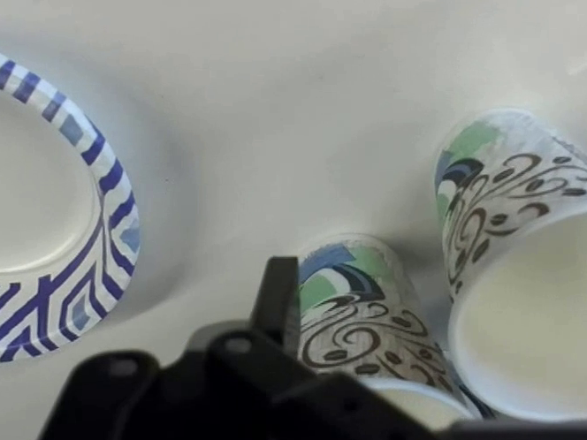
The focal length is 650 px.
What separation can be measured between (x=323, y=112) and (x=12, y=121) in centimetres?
13.0

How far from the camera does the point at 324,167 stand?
0.964 feet

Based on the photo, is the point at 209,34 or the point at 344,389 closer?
the point at 344,389

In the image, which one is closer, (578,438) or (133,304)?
(578,438)

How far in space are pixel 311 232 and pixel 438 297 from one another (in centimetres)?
7.7

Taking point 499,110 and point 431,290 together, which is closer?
point 499,110

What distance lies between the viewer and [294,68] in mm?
270

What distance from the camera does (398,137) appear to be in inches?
11.25

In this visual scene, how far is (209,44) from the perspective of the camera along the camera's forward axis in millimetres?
266

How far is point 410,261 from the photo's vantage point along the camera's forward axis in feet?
1.053

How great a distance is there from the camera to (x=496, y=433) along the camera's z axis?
0.094 meters

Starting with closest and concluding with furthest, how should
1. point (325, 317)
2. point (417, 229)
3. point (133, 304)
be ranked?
point (325, 317) < point (417, 229) < point (133, 304)

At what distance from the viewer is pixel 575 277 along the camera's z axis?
0.206m

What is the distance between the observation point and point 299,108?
0.917ft

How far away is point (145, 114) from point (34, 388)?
173mm

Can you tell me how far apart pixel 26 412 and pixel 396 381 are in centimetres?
24.4

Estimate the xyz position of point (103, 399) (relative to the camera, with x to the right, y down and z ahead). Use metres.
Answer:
(-0.029, 0.027, 0.103)

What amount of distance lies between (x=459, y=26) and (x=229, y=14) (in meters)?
0.094

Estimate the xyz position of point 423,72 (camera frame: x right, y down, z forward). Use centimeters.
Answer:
(5.5, -6.3, 27.0)

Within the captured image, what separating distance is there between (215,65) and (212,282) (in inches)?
4.35

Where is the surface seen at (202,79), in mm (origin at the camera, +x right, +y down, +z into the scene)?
(-37, -59, 274)

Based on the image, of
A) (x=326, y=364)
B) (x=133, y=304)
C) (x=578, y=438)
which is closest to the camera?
(x=578, y=438)

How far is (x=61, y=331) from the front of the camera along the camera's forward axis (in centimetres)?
29.9
